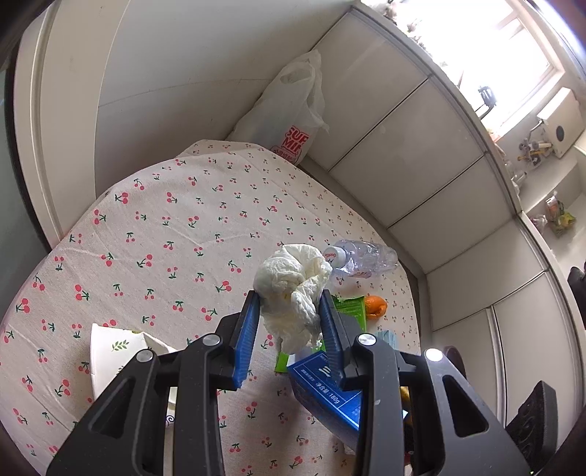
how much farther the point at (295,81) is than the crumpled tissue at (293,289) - 46.3 centimeters
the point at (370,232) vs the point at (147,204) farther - the point at (370,232)
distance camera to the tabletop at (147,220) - 20.8 centimeters
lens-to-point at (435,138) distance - 68.5 centimeters
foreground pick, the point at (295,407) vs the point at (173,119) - the point at (295,407)
